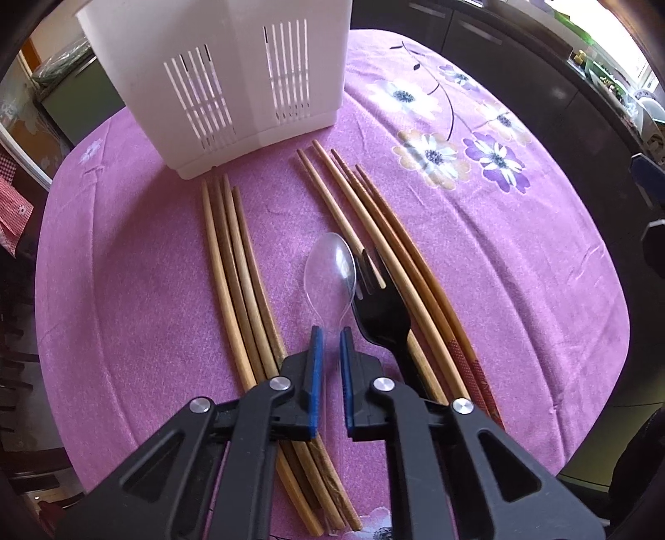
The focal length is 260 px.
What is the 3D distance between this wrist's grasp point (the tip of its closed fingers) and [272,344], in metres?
0.03

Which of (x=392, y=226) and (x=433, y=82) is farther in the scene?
(x=433, y=82)

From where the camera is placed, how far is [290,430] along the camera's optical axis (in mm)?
65

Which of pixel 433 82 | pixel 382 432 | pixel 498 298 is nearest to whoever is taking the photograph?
pixel 382 432

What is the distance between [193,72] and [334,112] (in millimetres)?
108

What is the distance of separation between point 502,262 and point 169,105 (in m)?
0.23

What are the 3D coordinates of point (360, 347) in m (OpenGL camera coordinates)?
(0.016, -0.039, -0.129)

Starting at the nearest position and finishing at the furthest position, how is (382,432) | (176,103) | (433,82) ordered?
(382,432) → (176,103) → (433,82)

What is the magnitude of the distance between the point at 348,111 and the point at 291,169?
0.270ft

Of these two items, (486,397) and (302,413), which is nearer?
(302,413)

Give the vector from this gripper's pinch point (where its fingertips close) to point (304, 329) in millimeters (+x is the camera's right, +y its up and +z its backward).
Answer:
(-13, 5, -2)

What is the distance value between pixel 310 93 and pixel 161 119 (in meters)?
0.10

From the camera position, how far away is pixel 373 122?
18.2 cm

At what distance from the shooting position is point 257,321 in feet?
0.43

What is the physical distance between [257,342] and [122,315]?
0.337ft

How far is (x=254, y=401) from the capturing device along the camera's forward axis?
0.07 metres

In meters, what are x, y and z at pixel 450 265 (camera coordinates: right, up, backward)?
(0.075, 0.004, -0.146)

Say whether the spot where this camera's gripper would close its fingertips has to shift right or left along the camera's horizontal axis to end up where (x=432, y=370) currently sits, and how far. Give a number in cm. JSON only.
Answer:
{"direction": "right", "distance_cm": 5.7}

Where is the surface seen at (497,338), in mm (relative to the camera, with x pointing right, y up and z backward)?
(105, -41, -132)

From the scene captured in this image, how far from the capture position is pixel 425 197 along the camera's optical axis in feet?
0.53

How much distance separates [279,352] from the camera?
0.13m

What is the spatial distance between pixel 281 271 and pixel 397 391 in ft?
0.30

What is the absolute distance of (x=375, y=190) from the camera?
15.7cm

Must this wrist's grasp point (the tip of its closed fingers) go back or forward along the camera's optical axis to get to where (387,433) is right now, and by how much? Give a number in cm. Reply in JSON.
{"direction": "back", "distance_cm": 6.4}

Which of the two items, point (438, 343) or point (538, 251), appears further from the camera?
point (538, 251)

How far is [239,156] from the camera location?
0.17 m

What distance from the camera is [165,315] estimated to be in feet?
0.43
